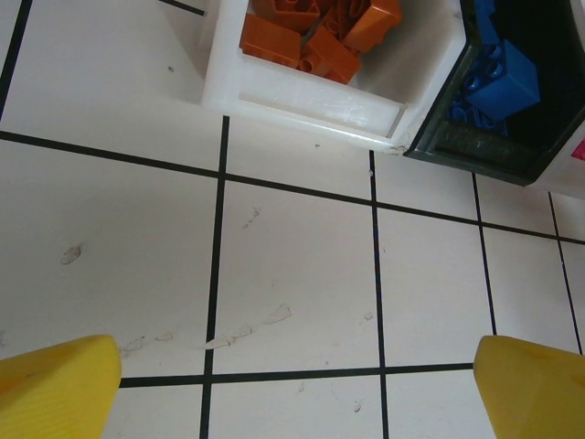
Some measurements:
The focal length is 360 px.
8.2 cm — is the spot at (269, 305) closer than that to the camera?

No

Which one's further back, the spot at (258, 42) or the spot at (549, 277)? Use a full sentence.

From the camera's viewpoint, the farther of the spot at (258, 42) and the spot at (549, 277) is the spot at (549, 277).

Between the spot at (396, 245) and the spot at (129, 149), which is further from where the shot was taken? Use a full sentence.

Of the pair the spot at (129, 149) and the spot at (396, 245), the one farther out is the spot at (396, 245).

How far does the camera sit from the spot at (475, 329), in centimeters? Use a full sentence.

Judging by eye, the spot at (475, 329) is 24.4 cm from the camera.

